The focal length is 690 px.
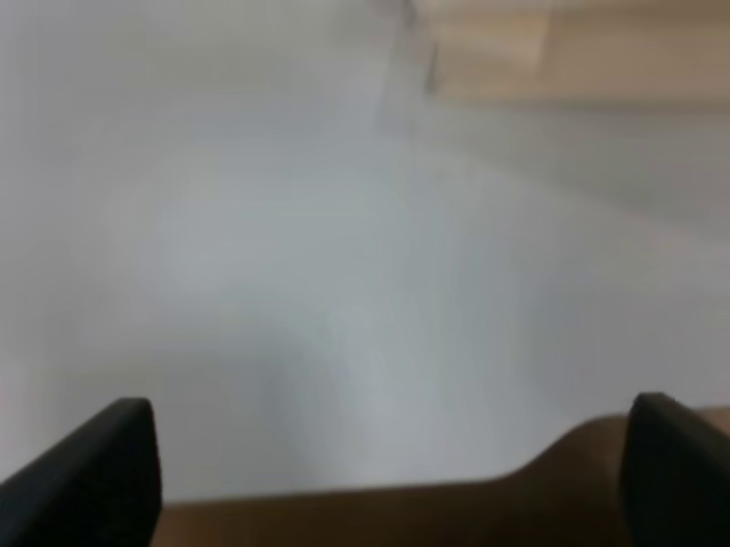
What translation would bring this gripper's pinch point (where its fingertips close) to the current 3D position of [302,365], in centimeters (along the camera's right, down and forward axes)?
(-3.5, 1.1, 19.8)

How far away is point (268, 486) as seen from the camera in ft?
1.020

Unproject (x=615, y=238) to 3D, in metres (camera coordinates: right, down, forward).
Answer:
(0.117, -0.019, 0.335)

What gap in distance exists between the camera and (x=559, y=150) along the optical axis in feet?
1.121

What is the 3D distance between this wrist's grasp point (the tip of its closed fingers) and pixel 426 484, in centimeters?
20.0

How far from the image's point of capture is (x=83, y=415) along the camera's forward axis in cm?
31.7

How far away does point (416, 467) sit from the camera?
0.313 meters

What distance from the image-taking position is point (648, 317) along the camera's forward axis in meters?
0.328

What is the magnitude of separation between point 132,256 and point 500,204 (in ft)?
0.584

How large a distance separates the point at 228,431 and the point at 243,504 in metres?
0.033

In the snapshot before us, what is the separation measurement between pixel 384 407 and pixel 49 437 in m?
0.151

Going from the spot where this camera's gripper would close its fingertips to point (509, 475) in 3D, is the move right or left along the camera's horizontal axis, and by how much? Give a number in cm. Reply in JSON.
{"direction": "right", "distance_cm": 5.9}

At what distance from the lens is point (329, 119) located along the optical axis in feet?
1.127

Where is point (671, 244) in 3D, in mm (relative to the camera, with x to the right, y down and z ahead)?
(144, -16, 334)

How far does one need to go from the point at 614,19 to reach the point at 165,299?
0.854ft

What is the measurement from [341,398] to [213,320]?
0.231 feet

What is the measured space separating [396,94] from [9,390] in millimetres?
229

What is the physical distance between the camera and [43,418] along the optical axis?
316 mm

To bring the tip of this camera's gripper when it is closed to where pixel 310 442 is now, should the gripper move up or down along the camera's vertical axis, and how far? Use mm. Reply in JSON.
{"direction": "down", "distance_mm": 45}

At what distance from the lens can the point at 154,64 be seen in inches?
13.70

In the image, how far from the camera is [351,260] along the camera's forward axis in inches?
13.05

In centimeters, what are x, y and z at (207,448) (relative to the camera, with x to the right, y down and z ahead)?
(-7.4, 7.7, 31.4)
